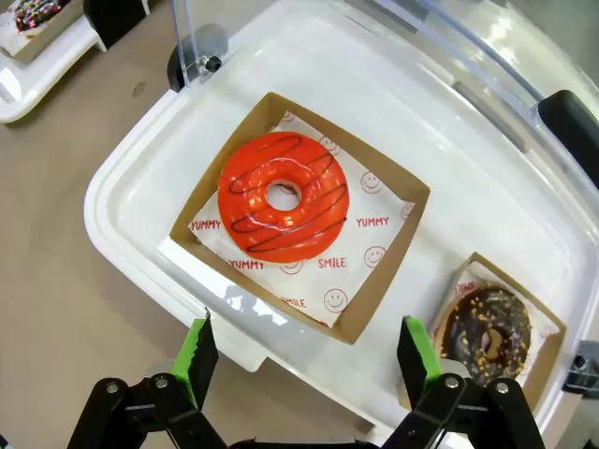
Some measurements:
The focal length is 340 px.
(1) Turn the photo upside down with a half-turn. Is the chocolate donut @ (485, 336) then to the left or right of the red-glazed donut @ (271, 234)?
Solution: left
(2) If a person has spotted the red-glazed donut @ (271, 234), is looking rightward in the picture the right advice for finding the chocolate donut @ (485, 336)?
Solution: yes
